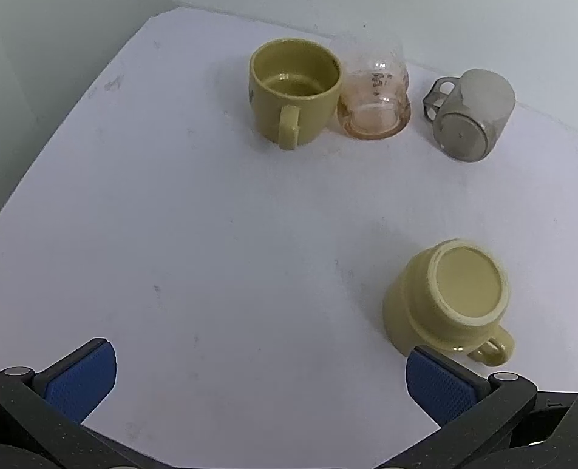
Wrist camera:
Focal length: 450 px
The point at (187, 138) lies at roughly 49 cm from the camera.
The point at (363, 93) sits 47 cm from the camera.
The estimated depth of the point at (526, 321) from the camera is 41 cm.
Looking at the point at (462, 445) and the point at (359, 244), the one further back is the point at (359, 244).
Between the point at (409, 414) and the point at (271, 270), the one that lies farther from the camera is the point at (271, 270).
